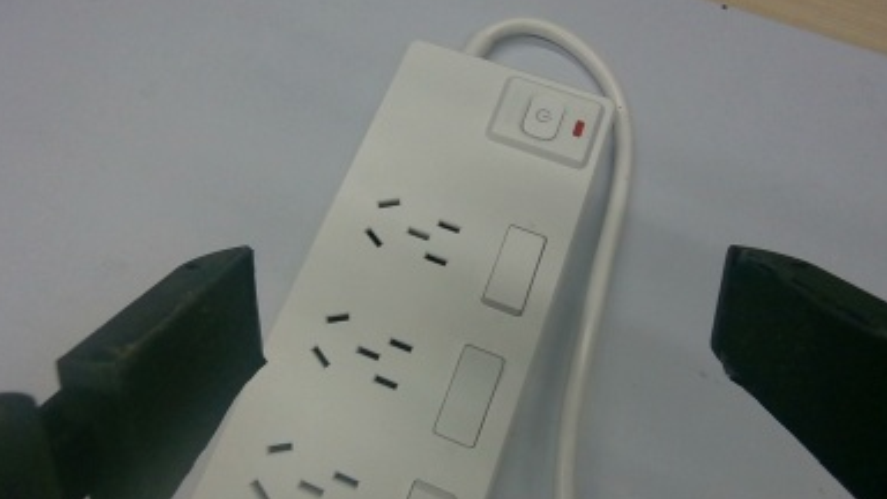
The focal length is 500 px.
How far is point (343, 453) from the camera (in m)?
0.15
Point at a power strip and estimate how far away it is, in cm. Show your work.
Location: (373, 414)
Edge pixels: (301, 271), (535, 351)
Size in the image = √((535 − 301)² + (351 − 271)²) = 247 px
True size ≈ 8.3 cm
Depth = focal length × true size ÷ size in the image = 500 × 8.3 ÷ 247 = 16.8 cm
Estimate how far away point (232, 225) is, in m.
0.20
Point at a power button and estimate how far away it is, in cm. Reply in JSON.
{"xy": [546, 112], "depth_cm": 18.6}
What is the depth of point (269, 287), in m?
0.20
